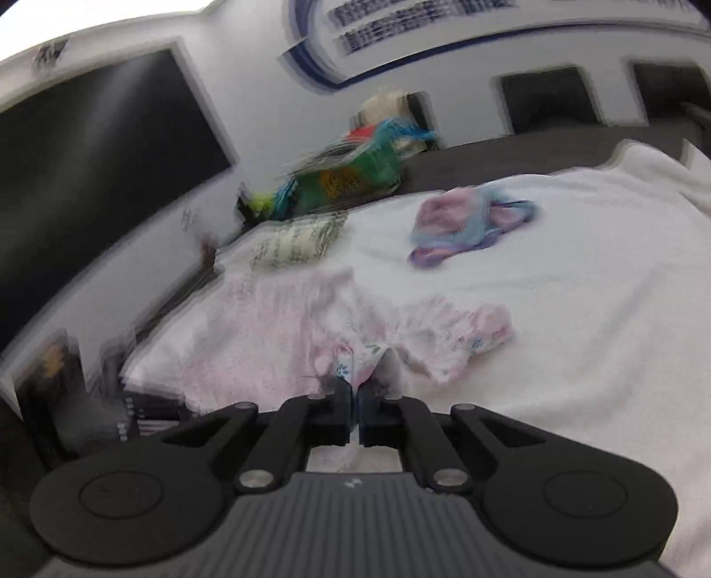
[request] Could you estimate how far point (253, 92) is from the camera?
[reply] 2.51 meters
[request] Using depth, how far is point (215, 42) from point (253, 92)?
[reply] 0.75 meters
[request] Who is nearer to the camera, point (281, 153) or point (424, 189)?
[reply] point (424, 189)
